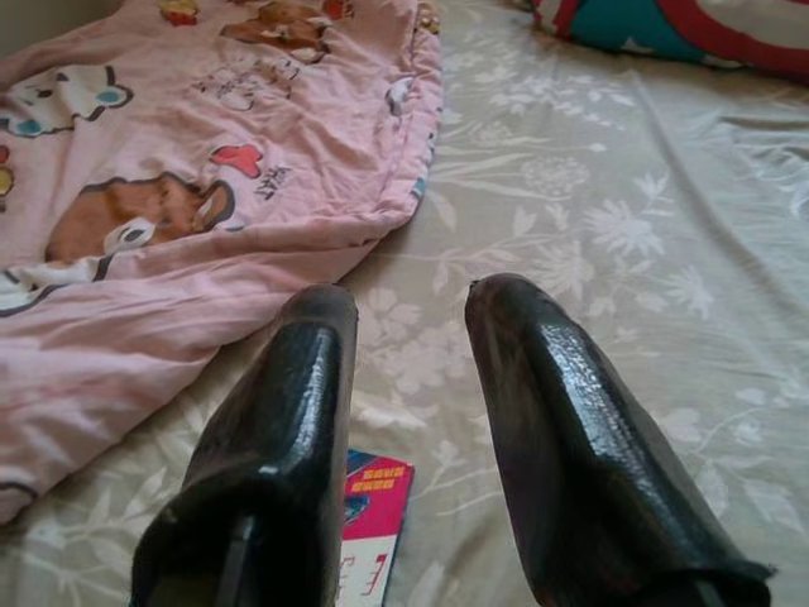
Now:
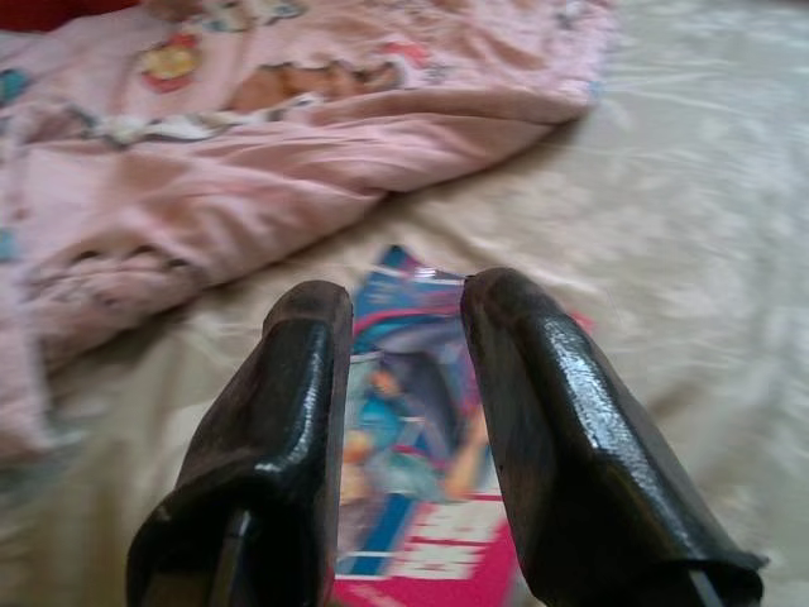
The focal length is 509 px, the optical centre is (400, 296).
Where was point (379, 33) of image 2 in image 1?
[212, 132]
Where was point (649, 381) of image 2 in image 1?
[460, 519]
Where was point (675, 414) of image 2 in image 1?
[480, 549]
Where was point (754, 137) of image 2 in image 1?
[555, 226]
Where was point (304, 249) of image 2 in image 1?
[144, 421]
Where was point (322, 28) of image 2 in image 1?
[153, 122]
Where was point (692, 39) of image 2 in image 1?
[508, 113]
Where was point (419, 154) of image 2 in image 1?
[249, 304]
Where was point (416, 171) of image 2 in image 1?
[248, 321]
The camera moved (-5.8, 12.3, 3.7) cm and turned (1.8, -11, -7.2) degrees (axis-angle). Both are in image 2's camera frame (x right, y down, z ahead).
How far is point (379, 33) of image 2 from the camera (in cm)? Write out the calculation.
Same point in image 1: (212, 132)
Lens distortion: small
Without the rotation = (212, 132) rotated by (-1.8, 11, 7.2) degrees = (337, 141)
Parallax in y = 141 − 33 = 108 px
Pixels from centre = 141 − 296 = -155 px
Depth = (focal length × move down − pixels from centre × move ahead) ÷ parallax = (509 × 12.3 − (-155) × 3.7) ÷ 108 = (6260.7 − (-573.5)) ÷ 108 = 6834.2 ÷ 108 = 63.3 cm
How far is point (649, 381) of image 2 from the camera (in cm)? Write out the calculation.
Same point in image 1: (460, 519)
Lens distortion: small
Without the rotation = (460, 519) rotated by (-1.8, 11, 7.2) degrees = (532, 560)
Parallax in y = 560 − 381 = 179 px
Pixels from centre = 560 − 296 = 264 px
Depth = (focal length × move down − pixels from centre × move ahead) ÷ parallax = (509 × 12.3 − 264 × 3.7) ÷ 179 = (6260.7 − 976.8) ÷ 179 = 5283.9 ÷ 179 = 29.5 cm
